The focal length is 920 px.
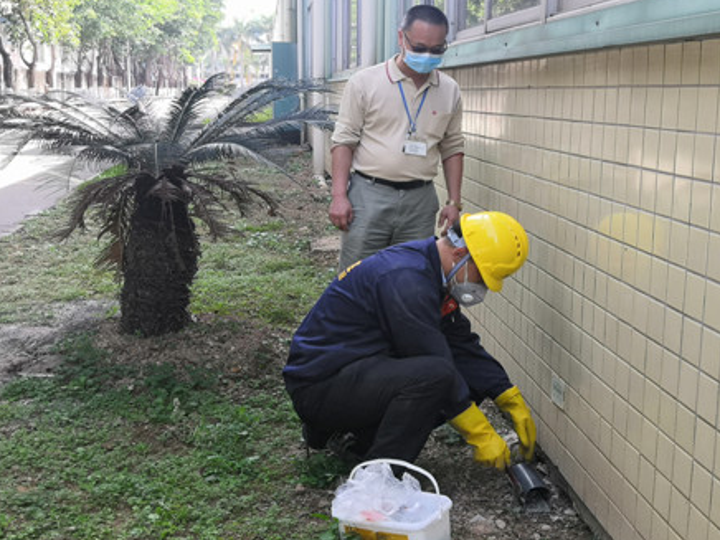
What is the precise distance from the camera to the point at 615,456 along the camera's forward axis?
3273 millimetres

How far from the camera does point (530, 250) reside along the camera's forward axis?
4.28m

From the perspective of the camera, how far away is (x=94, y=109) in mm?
5852

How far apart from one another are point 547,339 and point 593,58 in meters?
1.28

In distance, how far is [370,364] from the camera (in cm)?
372

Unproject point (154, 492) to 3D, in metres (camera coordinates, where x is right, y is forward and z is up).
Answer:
(-0.86, 3.92, -0.94)

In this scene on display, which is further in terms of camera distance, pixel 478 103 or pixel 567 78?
pixel 478 103

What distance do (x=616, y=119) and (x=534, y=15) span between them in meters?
1.25

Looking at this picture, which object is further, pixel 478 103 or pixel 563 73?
pixel 478 103

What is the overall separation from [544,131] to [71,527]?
2.55 m

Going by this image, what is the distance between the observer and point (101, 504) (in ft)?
12.6

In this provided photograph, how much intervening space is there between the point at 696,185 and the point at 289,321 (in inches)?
166

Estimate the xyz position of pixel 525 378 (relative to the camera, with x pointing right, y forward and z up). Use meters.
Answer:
(0.80, 4.44, -0.53)

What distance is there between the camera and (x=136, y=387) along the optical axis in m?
5.13

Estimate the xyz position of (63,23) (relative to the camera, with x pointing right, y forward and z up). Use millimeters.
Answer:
(-12327, 39387, 10252)

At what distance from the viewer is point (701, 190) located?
2582mm

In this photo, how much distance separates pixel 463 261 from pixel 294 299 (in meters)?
3.69

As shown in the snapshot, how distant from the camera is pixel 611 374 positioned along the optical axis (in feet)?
10.8

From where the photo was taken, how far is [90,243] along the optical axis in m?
9.51

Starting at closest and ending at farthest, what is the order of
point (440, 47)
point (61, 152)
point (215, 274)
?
point (440, 47) → point (61, 152) → point (215, 274)

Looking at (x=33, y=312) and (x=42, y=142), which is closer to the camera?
(x=42, y=142)

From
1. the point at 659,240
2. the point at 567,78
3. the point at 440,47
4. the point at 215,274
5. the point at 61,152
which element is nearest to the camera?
the point at 659,240

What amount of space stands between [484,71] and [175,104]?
1.97 meters
